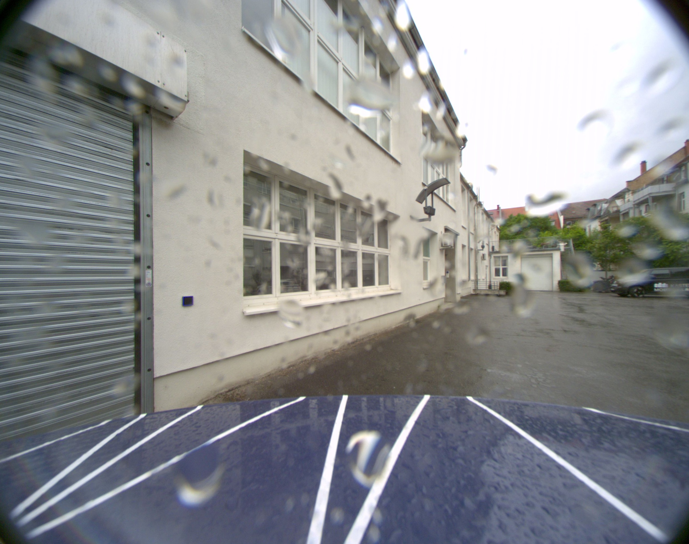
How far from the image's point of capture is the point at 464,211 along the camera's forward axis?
16.8m

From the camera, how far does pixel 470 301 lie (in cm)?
1379

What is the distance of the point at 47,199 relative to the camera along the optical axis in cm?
185

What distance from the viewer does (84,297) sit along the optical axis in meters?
1.99

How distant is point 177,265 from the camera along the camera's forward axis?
103 inches

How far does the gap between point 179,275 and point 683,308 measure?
19.4 meters

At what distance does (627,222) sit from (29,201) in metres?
38.1

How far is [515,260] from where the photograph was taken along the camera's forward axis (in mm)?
24619

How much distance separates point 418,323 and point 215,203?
6.78 meters

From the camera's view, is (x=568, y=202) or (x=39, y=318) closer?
(x=39, y=318)

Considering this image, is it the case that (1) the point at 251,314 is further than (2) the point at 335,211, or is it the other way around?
(2) the point at 335,211

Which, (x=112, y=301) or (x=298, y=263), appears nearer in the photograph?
(x=112, y=301)

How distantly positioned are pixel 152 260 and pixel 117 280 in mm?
342

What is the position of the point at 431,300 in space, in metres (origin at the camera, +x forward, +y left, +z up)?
(9.04, -3.19, -0.97)

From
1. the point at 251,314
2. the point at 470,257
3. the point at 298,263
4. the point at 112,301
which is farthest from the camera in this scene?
the point at 470,257

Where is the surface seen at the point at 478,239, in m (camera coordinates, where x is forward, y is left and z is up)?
(20.64, -11.33, 2.97)

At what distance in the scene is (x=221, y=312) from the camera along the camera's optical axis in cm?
291

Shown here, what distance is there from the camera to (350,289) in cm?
912

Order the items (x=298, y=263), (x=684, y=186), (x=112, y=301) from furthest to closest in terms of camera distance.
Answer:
(x=684, y=186) → (x=298, y=263) → (x=112, y=301)

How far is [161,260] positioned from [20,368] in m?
1.18

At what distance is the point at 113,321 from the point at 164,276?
55cm

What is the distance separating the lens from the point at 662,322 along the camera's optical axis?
819 centimetres

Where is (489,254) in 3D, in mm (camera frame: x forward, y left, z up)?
(25752, -15258, 2177)
